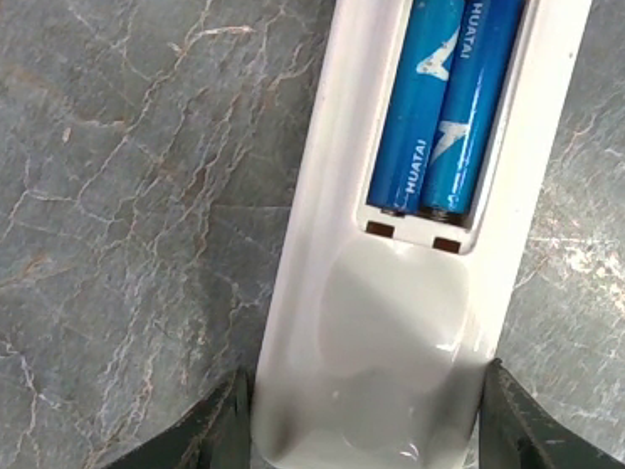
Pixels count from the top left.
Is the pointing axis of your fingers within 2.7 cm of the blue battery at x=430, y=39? No.
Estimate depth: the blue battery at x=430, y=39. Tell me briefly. I'd estimate 12.3 cm.
